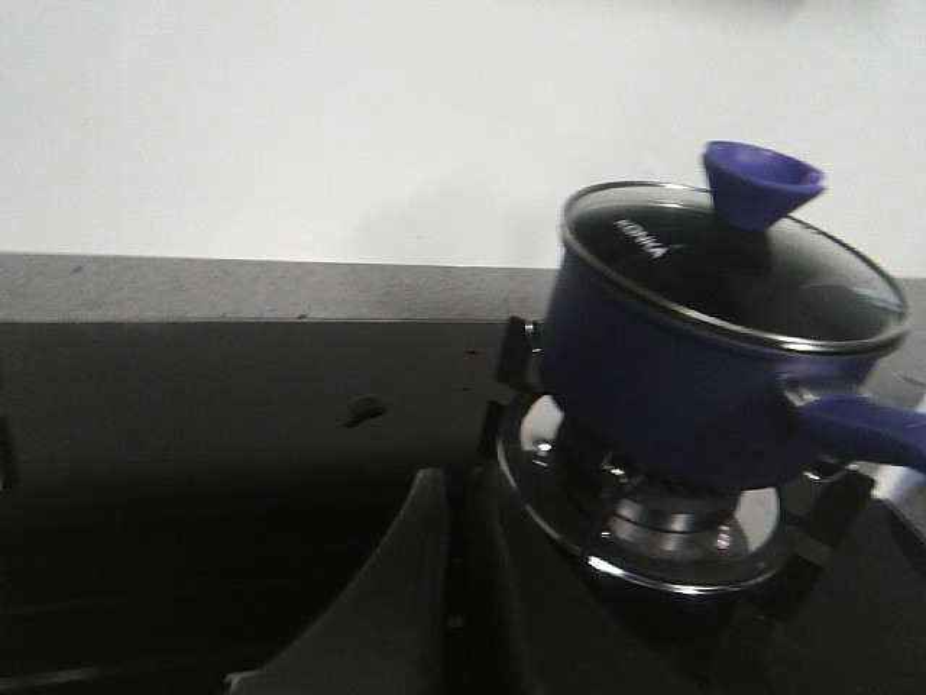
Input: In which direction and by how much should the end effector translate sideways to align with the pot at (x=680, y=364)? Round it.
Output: 9 centimeters right.
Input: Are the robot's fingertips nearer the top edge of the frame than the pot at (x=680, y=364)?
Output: No.
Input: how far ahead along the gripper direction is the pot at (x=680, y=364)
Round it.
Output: Approximately 18 centimeters.
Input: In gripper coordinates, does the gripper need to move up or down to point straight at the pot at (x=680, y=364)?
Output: Down.
